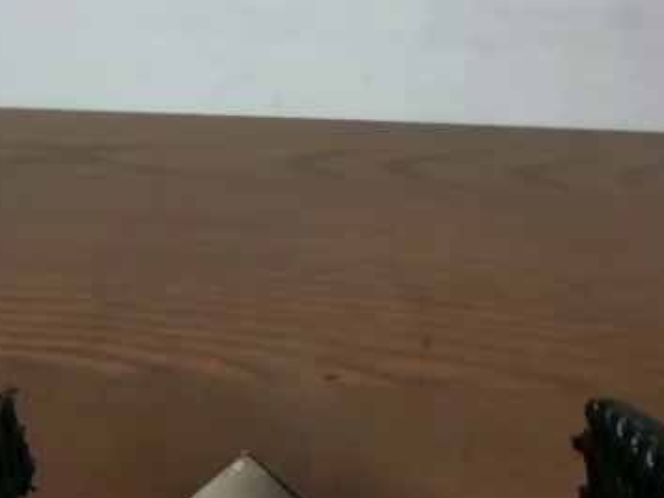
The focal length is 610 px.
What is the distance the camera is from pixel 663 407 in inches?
12.61

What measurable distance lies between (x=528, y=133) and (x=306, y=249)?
301mm

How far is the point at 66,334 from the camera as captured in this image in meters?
0.348

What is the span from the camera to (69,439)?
29.1cm

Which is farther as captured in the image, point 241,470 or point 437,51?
point 437,51

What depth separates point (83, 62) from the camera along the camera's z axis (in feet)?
1.936

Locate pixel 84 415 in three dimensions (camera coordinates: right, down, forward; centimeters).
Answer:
(-12.3, 8.2, 30.2)

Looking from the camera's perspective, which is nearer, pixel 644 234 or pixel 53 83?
pixel 644 234

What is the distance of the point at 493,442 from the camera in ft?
0.980

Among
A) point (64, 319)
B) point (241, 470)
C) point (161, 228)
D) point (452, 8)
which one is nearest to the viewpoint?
point (241, 470)

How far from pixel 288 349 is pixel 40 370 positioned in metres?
0.134

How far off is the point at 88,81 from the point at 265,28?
191 millimetres

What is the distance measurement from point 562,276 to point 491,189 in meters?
0.121

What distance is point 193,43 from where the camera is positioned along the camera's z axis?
578mm

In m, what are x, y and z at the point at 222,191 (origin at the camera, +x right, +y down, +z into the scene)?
(-0.089, -0.047, 0.490)

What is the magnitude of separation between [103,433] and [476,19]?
47.3 cm

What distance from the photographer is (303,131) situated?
588mm

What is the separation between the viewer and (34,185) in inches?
19.27

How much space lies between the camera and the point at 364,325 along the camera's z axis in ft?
1.195

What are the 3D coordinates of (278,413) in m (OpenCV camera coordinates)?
(-0.027, 0.082, 0.308)

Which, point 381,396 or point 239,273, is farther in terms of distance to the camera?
point 239,273

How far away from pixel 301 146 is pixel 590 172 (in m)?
0.260

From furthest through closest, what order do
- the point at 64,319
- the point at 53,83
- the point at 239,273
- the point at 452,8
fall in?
the point at 53,83
the point at 452,8
the point at 239,273
the point at 64,319
